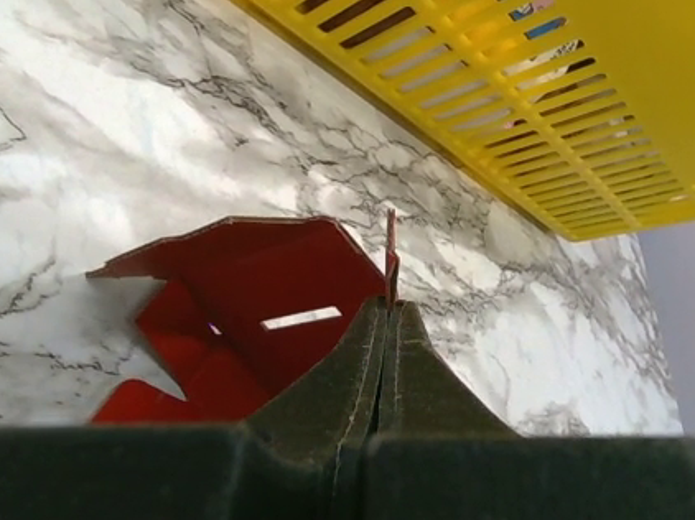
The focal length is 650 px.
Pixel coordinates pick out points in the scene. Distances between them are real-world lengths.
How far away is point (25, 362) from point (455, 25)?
20.3cm

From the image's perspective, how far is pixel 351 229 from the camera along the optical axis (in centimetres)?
29.2

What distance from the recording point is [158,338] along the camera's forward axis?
0.196 metres

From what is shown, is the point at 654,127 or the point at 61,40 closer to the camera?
the point at 61,40

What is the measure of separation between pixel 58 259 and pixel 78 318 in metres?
0.017

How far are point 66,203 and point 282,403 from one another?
0.411ft

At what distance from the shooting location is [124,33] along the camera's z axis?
22.2 centimetres

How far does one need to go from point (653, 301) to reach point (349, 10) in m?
0.607

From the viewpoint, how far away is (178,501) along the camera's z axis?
34mm

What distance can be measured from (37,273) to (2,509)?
0.156m

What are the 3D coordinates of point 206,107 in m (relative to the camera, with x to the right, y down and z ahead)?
(-0.051, -0.056, 0.242)

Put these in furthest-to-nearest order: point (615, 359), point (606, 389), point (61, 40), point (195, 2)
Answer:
point (615, 359)
point (606, 389)
point (195, 2)
point (61, 40)

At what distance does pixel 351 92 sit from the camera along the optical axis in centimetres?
32.5

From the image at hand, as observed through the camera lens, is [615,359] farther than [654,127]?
Yes

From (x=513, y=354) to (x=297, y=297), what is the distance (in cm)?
23.6

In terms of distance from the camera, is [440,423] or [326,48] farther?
[326,48]

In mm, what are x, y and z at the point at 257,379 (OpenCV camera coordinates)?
(-28, 38, 214)

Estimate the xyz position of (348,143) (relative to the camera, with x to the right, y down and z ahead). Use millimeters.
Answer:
(1, -56, 310)

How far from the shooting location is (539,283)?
0.455 meters

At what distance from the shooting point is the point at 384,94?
1.064 ft

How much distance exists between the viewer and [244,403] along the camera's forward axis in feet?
0.684

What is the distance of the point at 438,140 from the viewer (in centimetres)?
36.4

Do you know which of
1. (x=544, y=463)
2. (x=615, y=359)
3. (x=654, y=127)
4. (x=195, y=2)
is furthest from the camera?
(x=615, y=359)
